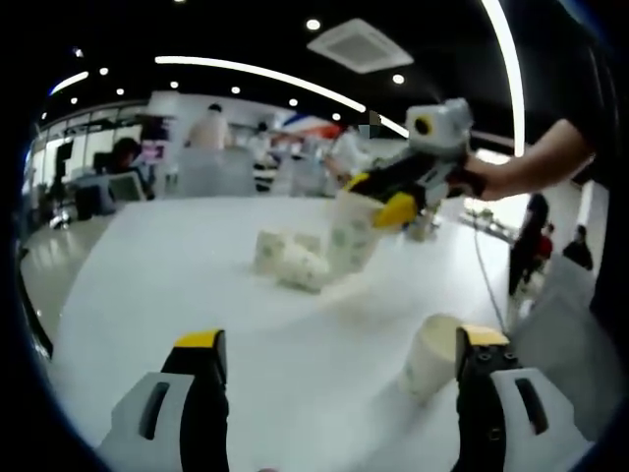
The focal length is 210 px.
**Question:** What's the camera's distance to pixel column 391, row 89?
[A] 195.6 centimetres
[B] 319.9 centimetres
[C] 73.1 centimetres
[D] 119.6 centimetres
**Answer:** [B] 319.9 centimetres

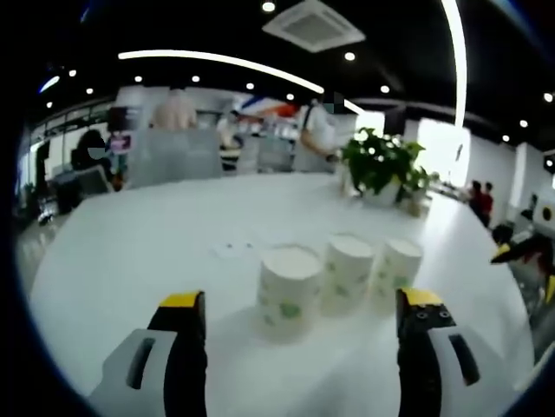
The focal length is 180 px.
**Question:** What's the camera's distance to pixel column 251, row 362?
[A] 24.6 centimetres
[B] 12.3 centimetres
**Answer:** [B] 12.3 centimetres

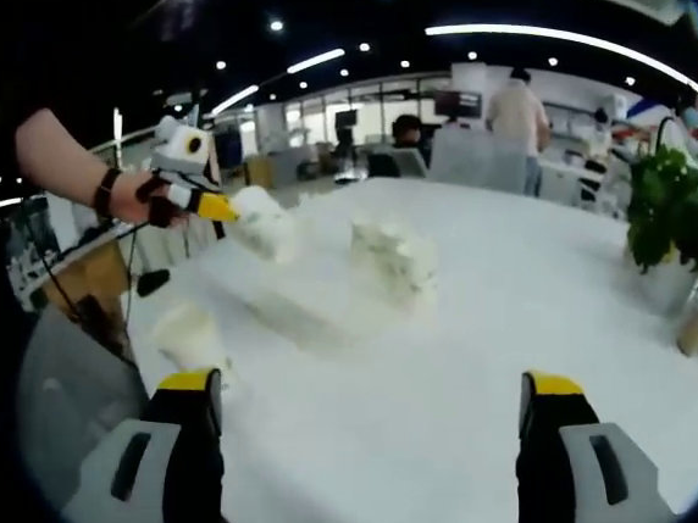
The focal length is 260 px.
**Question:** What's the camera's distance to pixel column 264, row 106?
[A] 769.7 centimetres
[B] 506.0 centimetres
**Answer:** [B] 506.0 centimetres

